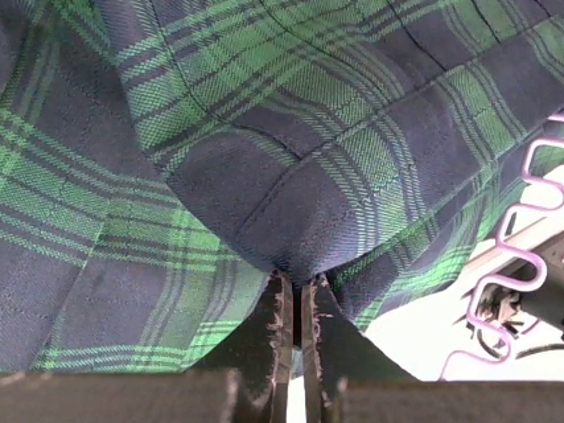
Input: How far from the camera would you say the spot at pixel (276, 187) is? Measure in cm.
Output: Roughly 15.6 centimeters.
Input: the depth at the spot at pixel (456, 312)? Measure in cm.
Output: Roughly 51.6 centimeters.
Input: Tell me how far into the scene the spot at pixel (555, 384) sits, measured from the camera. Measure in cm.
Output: Roughly 3.3 centimeters.
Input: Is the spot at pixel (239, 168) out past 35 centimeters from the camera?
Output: No.
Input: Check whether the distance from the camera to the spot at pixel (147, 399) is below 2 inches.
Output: Yes.
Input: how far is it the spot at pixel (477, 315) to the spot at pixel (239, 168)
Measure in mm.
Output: Roughly 443 millimeters.
